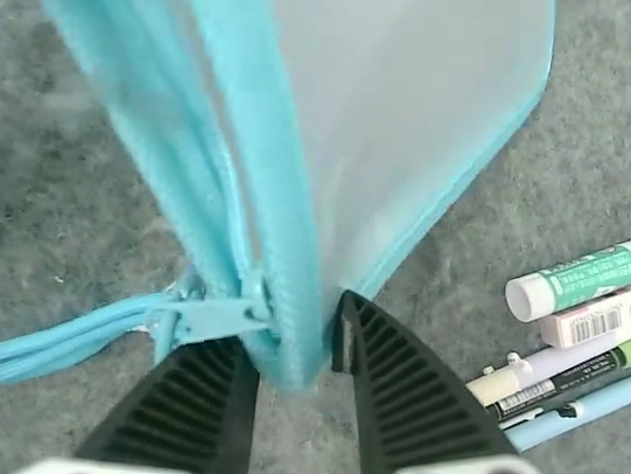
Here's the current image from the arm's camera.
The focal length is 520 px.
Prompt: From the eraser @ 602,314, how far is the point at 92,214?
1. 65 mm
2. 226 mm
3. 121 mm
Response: 2. 226 mm

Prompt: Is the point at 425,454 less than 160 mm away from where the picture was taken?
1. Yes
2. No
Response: 1. Yes

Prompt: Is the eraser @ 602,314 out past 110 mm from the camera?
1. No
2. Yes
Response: 2. Yes

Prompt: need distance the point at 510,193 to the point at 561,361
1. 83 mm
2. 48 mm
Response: 1. 83 mm

